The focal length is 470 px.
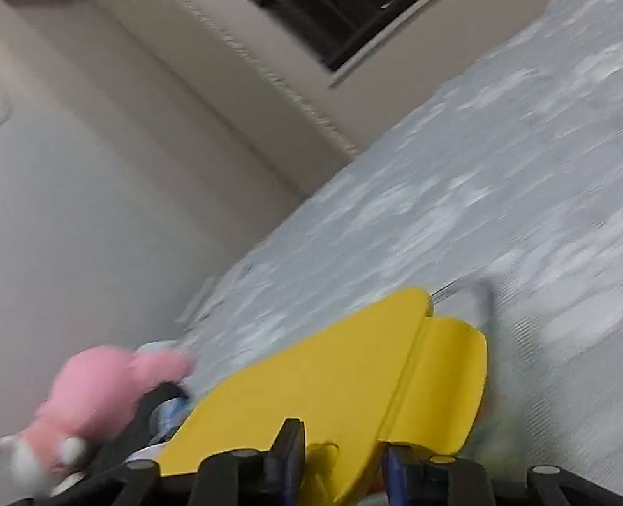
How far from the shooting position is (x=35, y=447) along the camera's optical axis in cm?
80.9

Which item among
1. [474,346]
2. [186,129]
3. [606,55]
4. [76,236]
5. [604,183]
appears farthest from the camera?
[186,129]

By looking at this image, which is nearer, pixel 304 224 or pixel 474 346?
pixel 474 346

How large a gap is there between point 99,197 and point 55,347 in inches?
22.92

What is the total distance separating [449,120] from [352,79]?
133.8 cm

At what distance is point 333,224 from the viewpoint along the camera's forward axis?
36.77 inches

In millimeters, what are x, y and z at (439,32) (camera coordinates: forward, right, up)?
(1855, 531, 977)

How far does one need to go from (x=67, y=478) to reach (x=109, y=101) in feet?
5.085

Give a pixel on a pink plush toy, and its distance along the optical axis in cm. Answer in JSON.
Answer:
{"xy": [97, 398], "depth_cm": 87.4}

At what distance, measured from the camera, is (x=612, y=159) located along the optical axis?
0.325m

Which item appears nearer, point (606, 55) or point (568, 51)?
point (606, 55)

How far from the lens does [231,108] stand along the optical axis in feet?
7.277

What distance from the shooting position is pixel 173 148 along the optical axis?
194.5 centimetres

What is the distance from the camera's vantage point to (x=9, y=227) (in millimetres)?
1250

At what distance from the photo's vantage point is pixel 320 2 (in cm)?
200.8

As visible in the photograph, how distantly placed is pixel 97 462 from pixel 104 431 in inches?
6.56

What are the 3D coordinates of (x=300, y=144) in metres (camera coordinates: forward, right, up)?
(2.204, -0.054, 0.514)

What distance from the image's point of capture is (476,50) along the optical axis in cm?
183.5
